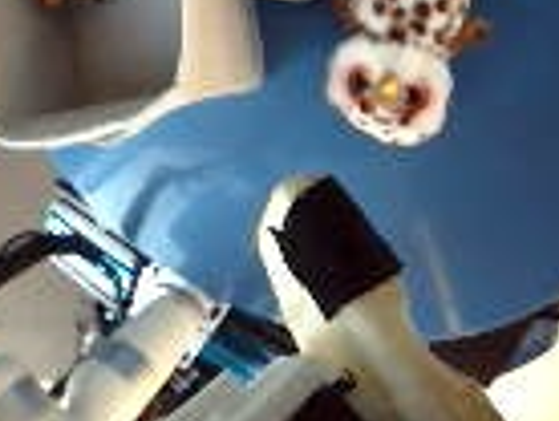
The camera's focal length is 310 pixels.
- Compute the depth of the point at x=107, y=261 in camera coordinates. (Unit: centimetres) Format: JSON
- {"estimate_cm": 45.4}
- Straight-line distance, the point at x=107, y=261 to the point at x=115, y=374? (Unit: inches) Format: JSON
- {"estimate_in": 8.1}
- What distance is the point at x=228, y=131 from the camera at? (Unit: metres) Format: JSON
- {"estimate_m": 0.307}
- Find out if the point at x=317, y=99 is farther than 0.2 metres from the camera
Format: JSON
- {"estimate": true}
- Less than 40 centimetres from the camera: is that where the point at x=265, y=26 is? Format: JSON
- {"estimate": true}
